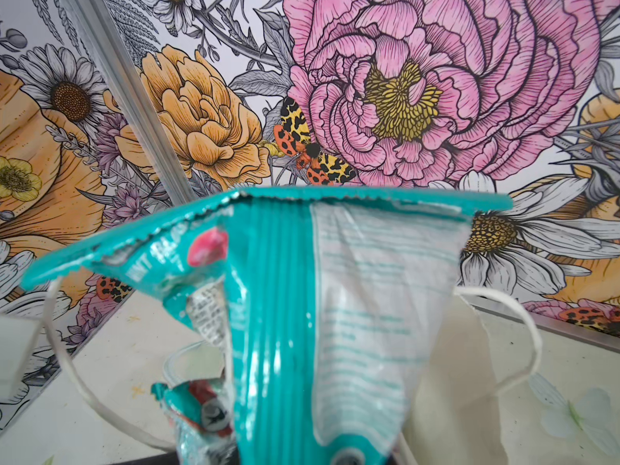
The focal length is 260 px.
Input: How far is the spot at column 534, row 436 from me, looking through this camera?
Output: about 0.337 m
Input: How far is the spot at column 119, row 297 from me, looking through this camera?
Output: about 0.573 m
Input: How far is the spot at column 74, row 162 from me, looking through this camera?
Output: about 0.455 m
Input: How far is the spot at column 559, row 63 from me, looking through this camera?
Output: about 0.264 m
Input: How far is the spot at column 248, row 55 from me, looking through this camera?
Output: about 0.388 m
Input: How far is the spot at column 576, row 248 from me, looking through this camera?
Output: about 0.364 m
